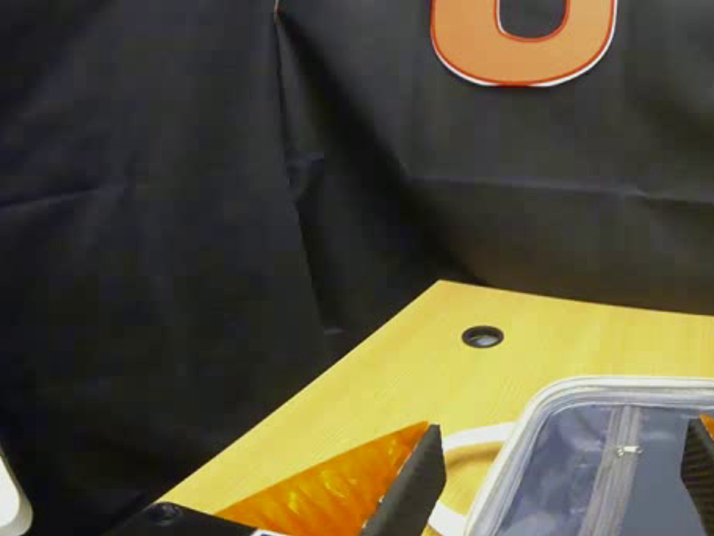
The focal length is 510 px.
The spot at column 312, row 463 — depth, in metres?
around 0.405 metres
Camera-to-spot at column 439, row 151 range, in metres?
around 0.679 metres
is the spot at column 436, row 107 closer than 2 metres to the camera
yes
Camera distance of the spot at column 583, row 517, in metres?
around 0.264 metres
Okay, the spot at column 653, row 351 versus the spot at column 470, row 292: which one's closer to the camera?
the spot at column 653, row 351
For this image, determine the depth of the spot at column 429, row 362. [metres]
around 0.534 metres
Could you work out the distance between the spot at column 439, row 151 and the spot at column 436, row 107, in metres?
around 0.071 metres
